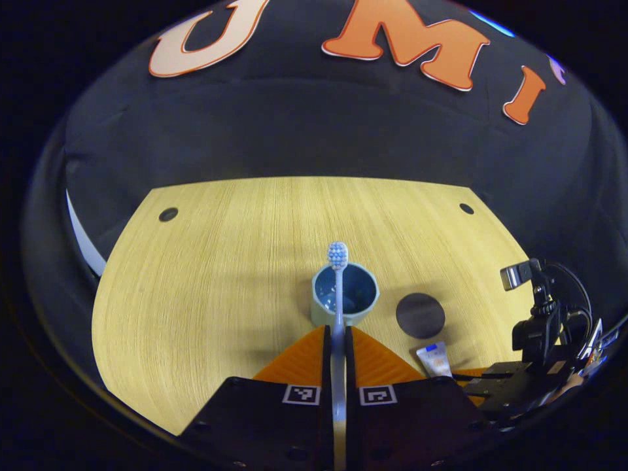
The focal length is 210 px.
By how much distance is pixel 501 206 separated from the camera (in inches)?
27.93

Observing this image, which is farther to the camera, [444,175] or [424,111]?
[444,175]

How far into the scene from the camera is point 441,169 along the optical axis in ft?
1.965

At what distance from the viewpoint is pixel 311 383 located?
73 millimetres

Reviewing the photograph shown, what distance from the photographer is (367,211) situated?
0.529 m

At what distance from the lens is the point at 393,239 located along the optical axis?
46.2 centimetres

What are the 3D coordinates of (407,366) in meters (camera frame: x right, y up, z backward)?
(0.046, -0.078, -0.079)

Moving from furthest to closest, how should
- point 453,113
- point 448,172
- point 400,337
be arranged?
point 448,172 → point 453,113 → point 400,337

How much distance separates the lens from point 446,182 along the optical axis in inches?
25.66

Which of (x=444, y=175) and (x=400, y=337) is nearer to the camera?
(x=400, y=337)

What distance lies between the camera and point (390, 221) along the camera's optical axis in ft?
1.671

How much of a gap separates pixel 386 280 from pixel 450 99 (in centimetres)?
59.0

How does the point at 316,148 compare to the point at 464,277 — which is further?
the point at 316,148

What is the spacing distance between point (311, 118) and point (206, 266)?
1.520 feet

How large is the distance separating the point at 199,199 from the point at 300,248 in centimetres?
35.8

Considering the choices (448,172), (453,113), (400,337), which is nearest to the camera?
(400,337)

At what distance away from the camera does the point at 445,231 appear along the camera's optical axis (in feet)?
1.626

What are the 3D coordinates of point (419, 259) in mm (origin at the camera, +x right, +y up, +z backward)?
(236, -61, -420)

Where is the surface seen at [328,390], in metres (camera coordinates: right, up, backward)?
(0.004, -0.078, -0.067)

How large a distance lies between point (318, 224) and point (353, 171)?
0.253 metres

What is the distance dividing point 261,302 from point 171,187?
557mm

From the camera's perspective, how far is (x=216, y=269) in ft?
1.262
